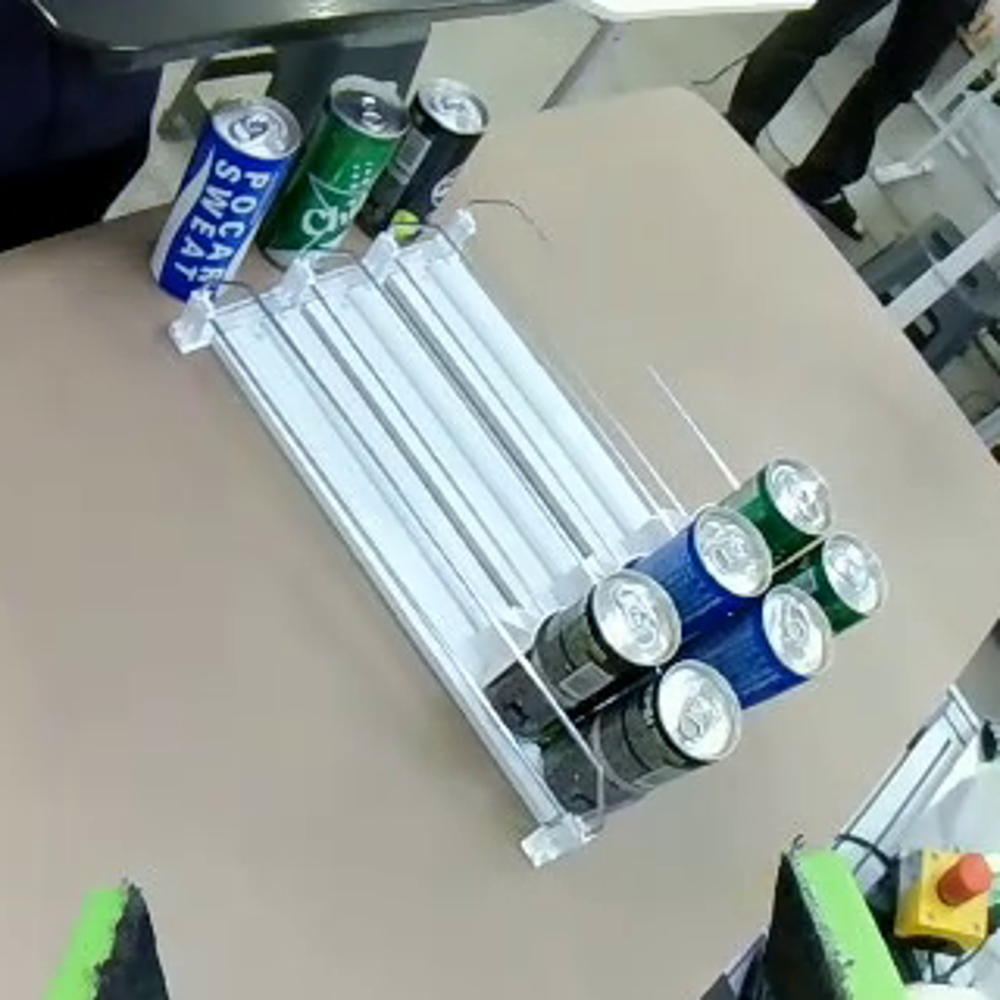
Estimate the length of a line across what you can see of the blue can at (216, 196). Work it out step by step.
Real size ≈ 5.0 cm
Endpoints: (181, 182), (263, 215)
Size in the image = √((263 − 181)² + (215 − 182)²) = 88 px
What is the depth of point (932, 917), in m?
0.834
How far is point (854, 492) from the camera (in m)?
0.879
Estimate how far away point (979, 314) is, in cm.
217.2
